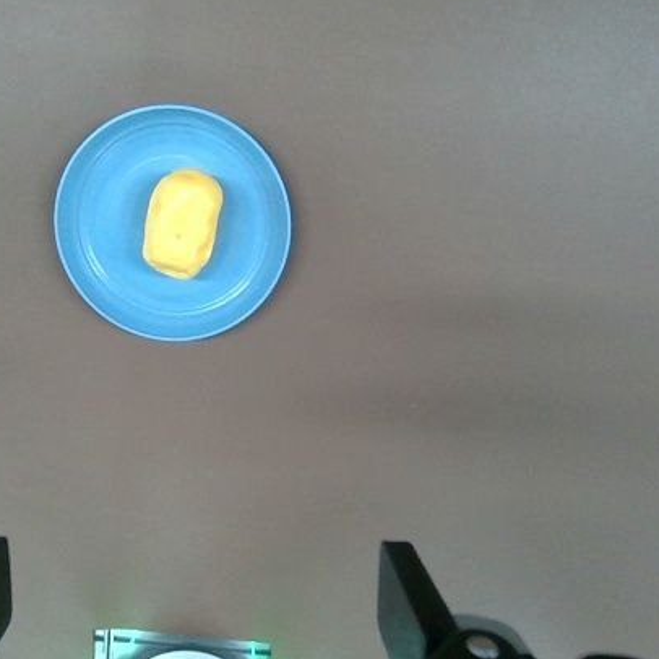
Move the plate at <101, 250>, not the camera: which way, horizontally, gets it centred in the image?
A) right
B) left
A
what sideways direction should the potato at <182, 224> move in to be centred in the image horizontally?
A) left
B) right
B
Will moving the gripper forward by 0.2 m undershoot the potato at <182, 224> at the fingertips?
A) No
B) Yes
B
